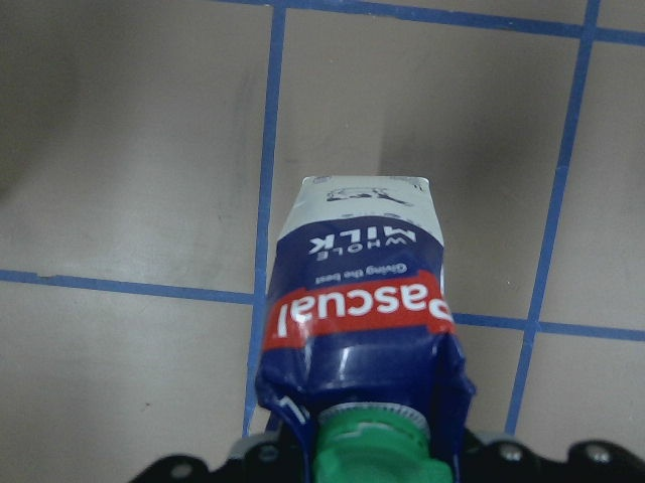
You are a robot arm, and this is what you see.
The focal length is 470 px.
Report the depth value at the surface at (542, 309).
400 mm.
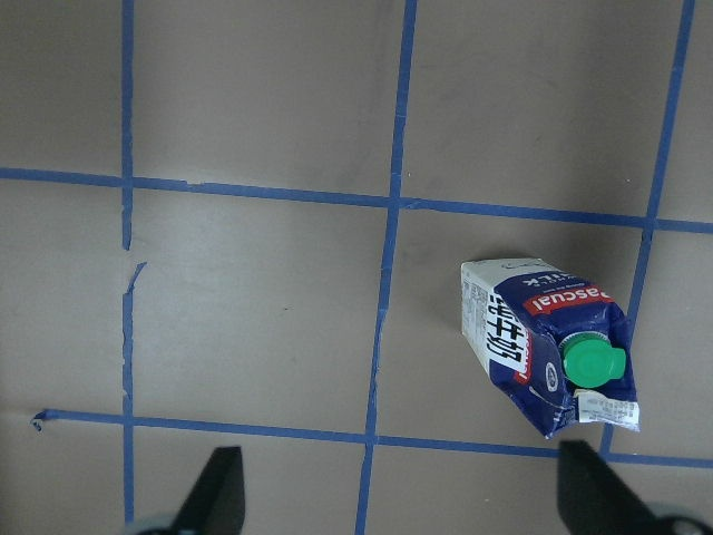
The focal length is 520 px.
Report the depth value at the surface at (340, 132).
460 mm.
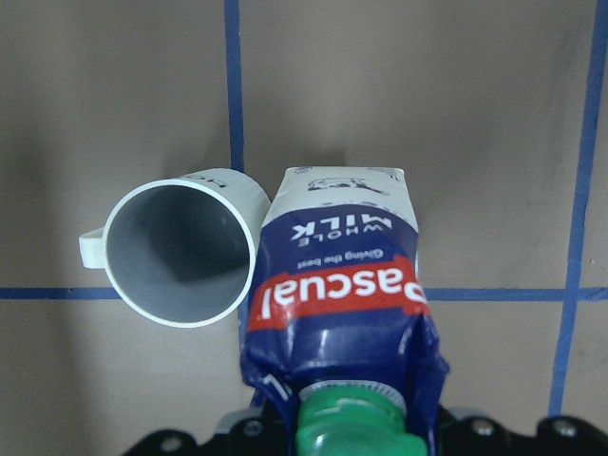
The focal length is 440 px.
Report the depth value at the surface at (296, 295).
132 mm.
